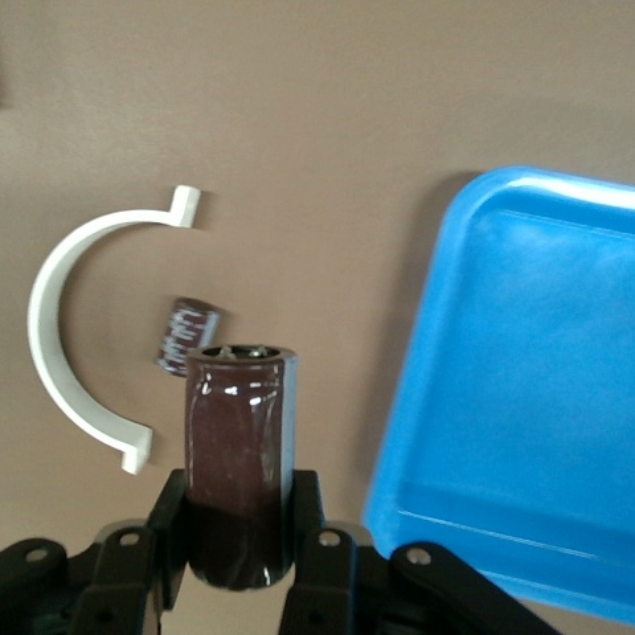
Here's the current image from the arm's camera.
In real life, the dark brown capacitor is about 65 mm long.
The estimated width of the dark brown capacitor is 30 mm.
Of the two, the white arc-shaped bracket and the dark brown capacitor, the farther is the white arc-shaped bracket.
